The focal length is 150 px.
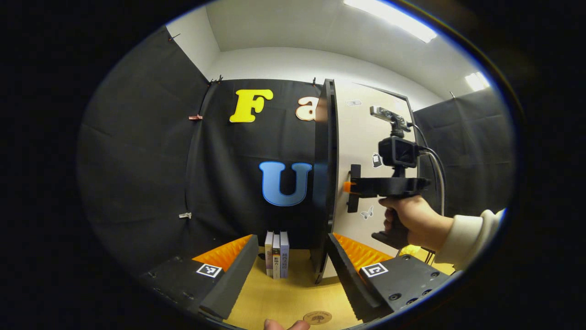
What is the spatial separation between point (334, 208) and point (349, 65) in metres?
1.41

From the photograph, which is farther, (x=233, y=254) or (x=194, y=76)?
(x=194, y=76)

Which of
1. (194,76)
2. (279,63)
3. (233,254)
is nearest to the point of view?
(233,254)

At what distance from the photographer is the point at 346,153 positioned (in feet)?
1.40

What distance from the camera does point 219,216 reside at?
32.18 inches

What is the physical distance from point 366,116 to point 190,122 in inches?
37.96

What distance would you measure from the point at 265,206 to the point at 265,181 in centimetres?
17.6

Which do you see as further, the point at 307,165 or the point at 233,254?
the point at 307,165

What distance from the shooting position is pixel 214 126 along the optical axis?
0.83 m

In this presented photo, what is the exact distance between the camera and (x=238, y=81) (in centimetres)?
88.8

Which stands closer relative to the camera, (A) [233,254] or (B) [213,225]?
(A) [233,254]

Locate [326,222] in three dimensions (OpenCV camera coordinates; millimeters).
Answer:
(106, 195, 415)

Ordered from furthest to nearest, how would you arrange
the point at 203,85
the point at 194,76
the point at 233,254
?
the point at 203,85, the point at 194,76, the point at 233,254

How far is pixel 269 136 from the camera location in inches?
34.62

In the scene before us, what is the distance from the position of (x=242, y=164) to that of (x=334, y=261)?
2.713 feet

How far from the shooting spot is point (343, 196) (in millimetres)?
419

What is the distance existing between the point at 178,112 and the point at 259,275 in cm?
108.1

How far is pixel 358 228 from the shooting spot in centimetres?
41.3

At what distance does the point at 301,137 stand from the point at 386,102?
0.56 m

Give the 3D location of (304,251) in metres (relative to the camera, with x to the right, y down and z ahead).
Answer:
(0.081, 0.611, 0.790)

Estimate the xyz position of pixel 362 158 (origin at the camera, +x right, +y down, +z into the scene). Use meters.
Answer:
(0.222, -0.031, 0.424)

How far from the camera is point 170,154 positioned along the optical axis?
59.3cm

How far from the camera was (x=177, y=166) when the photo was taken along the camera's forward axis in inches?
26.01
